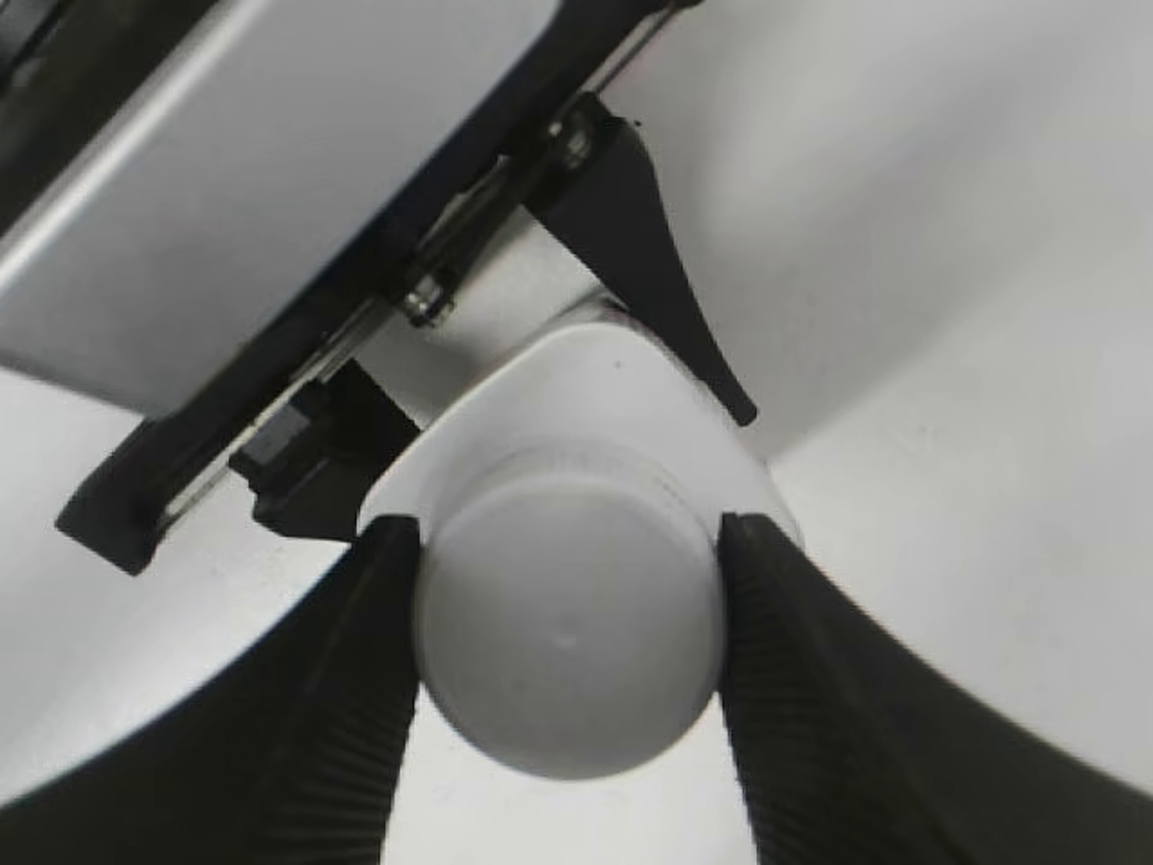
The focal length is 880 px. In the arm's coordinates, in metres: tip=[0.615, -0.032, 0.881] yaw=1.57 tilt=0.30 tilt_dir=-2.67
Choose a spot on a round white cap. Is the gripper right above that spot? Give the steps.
Round white cap: pixel (566, 622)
Where the gripper would land: (572, 584)
Error right in the image: about 0.001 m
Error up in the image: about 0.003 m
Image right, in the arm's axes = (cos(yaw), sin(yaw)) = (cos(1.57), sin(1.57)) = (0.001, 1.000)
Image up, in the arm's axes = (-sin(yaw), cos(yaw)) = (-1.000, 0.001)
Move = error right * image right + error up * image up = 0.001 * (0.001, 1.000) + 0.003 * (-1.000, 0.001) = (-0.003, 0.001) m
Target = tip + move = (0.615, -0.032) + (-0.003, 0.001) = (0.612, -0.031) m
Distance to move = sqrt((-0.003)^2 + 0.001^2) = 0.003 m
Lined up (within 0.02 m)? 0.003 < 0.02, so yes
